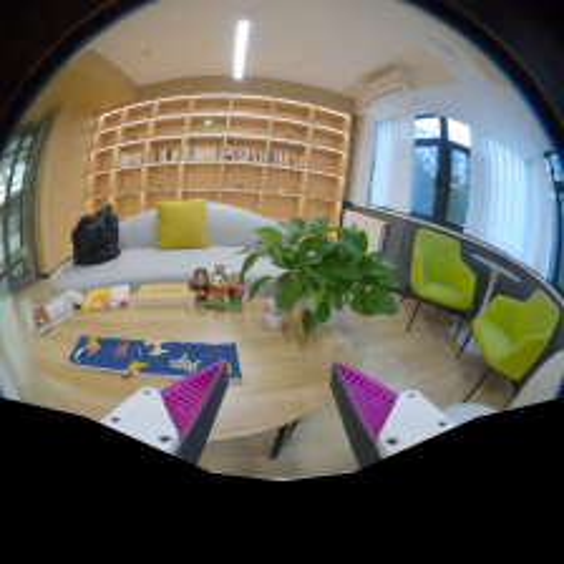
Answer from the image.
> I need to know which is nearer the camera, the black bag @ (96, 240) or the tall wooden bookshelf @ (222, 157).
The black bag is closest.
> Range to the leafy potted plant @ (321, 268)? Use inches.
20.6 in, roughly.
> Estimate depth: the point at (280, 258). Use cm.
About 57.4 cm.
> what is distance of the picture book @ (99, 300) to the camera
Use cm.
Its depth is about 58.4 cm.
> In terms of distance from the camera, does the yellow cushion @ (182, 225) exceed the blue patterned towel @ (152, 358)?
yes
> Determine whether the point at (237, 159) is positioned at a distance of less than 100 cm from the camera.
no
